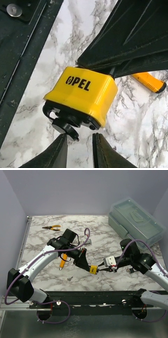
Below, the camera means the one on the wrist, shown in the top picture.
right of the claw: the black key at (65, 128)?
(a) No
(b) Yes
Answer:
(a) No
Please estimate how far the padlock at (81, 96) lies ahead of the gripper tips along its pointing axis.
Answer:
1.6cm.
